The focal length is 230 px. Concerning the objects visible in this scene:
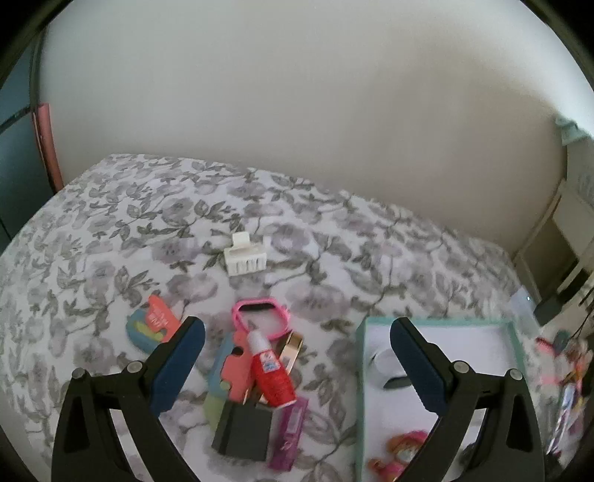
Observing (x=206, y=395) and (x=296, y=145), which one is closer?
(x=206, y=395)

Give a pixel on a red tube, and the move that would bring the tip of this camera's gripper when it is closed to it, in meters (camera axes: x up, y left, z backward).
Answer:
(269, 375), offset (-0.066, 0.022, -0.041)

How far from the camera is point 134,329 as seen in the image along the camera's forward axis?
194mm

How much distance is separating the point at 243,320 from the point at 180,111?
0.552m

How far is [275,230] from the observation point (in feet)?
1.134

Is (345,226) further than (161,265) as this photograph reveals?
Yes

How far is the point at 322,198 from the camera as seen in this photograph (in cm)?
43.3

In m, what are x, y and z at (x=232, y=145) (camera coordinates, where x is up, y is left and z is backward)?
(0.263, 0.153, -0.491)

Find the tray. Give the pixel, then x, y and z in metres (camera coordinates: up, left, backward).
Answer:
[362,371], at (-0.113, -0.064, -0.193)

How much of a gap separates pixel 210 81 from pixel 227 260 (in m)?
0.453

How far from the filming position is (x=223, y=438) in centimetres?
12.8

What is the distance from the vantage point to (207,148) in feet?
1.660

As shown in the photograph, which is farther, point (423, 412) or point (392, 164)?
point (392, 164)

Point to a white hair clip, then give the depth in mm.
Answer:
[245, 255], 272 mm

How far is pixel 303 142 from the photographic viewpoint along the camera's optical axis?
45.5 cm

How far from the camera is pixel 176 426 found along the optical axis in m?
0.150

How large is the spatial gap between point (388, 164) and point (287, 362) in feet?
1.416

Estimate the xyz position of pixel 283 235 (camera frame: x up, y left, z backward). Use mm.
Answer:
(28, 18, -331)

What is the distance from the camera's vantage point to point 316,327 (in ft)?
0.820

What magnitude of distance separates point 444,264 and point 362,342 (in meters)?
0.249
